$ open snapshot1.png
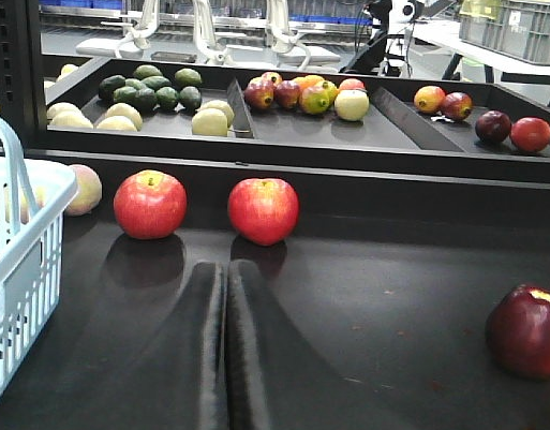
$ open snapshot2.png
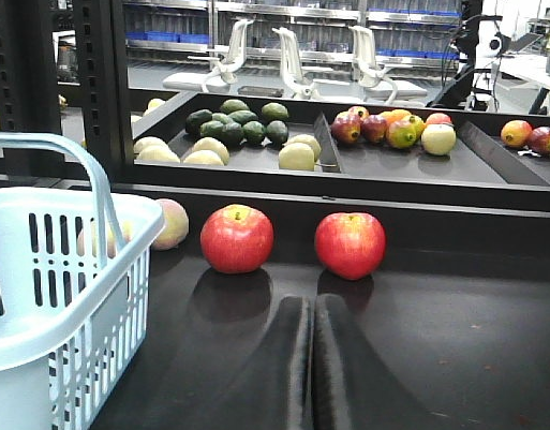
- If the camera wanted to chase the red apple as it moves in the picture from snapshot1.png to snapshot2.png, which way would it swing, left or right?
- Right
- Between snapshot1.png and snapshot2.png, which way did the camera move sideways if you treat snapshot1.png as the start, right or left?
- Left
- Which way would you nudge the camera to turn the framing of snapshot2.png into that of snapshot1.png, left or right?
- Right
